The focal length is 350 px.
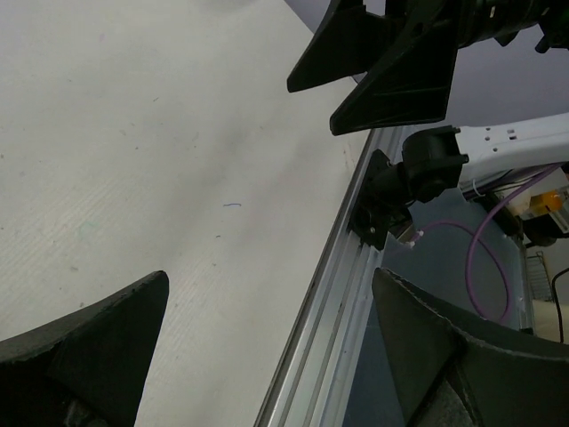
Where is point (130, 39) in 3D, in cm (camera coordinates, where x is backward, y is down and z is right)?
(-39.0, -20.1, -18.2)

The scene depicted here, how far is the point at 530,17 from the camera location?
270mm

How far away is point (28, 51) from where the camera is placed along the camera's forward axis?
31.4cm

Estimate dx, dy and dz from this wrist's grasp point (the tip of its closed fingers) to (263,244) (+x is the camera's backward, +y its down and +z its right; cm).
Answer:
(-25.5, 0.8, -2.3)

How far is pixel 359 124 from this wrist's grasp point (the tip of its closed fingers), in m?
0.143

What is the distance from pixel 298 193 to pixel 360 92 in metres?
0.248

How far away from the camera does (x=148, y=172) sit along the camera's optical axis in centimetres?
34.5

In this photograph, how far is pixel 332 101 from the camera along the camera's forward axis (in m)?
0.612

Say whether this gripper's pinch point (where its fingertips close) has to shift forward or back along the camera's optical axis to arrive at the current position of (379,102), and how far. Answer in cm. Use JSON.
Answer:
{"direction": "forward", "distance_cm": 8.9}

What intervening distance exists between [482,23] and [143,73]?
33.4cm

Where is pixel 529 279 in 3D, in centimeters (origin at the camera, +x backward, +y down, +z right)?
(-88.4, 16.3, 61.7)

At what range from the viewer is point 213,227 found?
0.370 metres

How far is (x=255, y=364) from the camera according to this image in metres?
0.342

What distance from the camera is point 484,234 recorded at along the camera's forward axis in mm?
804

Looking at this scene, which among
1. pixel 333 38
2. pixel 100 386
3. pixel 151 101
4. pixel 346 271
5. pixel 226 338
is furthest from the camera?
pixel 346 271

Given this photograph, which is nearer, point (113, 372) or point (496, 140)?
point (113, 372)

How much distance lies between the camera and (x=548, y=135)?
1.422 feet

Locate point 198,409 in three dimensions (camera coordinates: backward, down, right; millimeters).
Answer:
(-294, 165, -78)

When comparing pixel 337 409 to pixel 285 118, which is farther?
pixel 285 118

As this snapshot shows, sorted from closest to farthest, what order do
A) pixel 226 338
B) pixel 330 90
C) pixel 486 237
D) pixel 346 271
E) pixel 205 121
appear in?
pixel 226 338, pixel 205 121, pixel 346 271, pixel 330 90, pixel 486 237

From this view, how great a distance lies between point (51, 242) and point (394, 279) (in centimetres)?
27.0

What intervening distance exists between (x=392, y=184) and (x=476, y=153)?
0.389 ft

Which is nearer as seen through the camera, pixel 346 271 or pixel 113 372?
pixel 113 372

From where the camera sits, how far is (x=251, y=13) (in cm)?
55.7

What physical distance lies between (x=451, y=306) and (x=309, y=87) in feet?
0.857

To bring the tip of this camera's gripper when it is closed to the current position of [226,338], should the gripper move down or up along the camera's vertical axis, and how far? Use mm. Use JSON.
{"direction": "down", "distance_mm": 93}

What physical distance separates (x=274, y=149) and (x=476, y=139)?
0.270 metres
